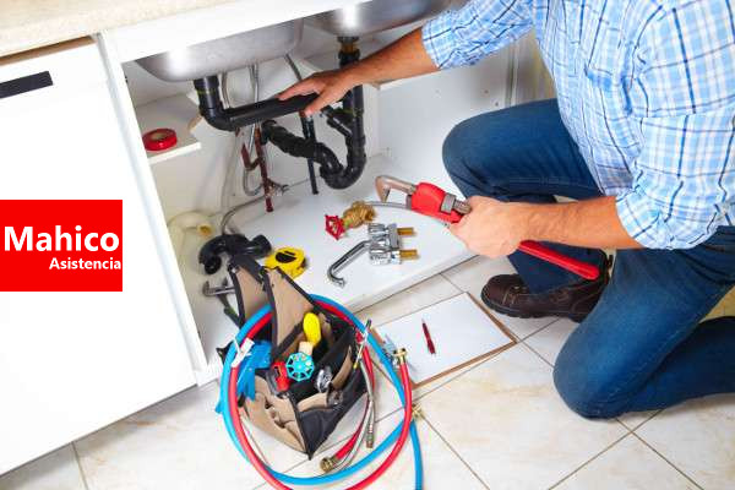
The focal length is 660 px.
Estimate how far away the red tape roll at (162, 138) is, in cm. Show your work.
Opposite edges: (142, 139), (177, 139)
Actual size across the line of sight: about 6.5 cm
Apparent size = 177 - 142 = 35 px
Distance = focal length * actual size / apparent size = 660 * 6.5 / 35 = 122.6 cm
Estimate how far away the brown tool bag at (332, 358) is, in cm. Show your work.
Opposite edges: (233, 258), (309, 457)
Actual size across the line of sight: about 38.7 cm
Apparent size = sqrt((309 - 233)^2 + (457 - 258)^2) = 213 px
Distance = focal length * actual size / apparent size = 660 * 38.7 / 213 = 119.9 cm
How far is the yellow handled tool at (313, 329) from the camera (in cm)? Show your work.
Opposite edges: (312, 312), (313, 346)
Actual size across the line of sight: about 6.4 cm
Apparent size = sqrt((313 - 312)^2 + (346 - 312)^2) = 34 px
Distance = focal length * actual size / apparent size = 660 * 6.4 / 34 = 124.2 cm
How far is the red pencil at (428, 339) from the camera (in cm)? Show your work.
Opposite edges: (422, 321), (433, 355)
Actual size across the line of sight: about 7.9 cm
Apparent size = sqrt((433 - 422)^2 + (355 - 321)^2) = 36 px
Distance = focal length * actual size / apparent size = 660 * 7.9 / 36 = 144.8 cm
